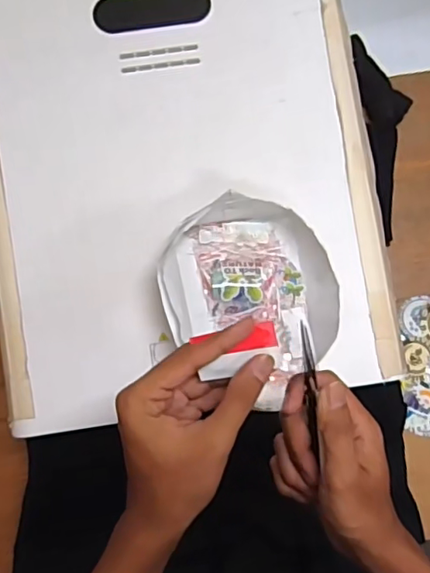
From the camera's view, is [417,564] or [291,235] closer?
[417,564]

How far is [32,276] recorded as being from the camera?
571mm

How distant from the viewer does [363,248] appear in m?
0.58

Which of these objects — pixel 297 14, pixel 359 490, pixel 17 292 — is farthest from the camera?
pixel 297 14

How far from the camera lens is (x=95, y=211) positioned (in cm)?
58.9

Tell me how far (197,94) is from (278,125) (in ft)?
0.29

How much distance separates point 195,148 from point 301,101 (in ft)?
0.39

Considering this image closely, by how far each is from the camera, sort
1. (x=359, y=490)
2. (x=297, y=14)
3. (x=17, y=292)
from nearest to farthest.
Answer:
(x=359, y=490) → (x=17, y=292) → (x=297, y=14)

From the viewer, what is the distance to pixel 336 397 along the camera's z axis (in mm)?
364

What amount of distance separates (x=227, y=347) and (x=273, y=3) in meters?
0.44

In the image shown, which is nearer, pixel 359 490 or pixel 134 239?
pixel 359 490

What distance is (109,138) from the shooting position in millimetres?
602

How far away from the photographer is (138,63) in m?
0.62

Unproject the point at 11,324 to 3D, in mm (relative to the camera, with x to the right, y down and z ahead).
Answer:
(-204, 40, 557)

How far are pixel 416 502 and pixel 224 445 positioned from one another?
1.460 ft

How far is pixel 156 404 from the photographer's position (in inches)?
13.64

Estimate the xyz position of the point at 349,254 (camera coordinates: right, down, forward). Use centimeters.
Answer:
(13.5, -3.0, 57.4)

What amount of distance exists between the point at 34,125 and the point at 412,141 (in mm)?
491

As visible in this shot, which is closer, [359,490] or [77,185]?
[359,490]

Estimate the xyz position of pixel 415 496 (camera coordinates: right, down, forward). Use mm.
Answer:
(252, 264, 679)

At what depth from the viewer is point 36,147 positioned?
0.59 meters

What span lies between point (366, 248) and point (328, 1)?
0.27 meters

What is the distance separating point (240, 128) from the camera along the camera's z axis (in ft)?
1.99
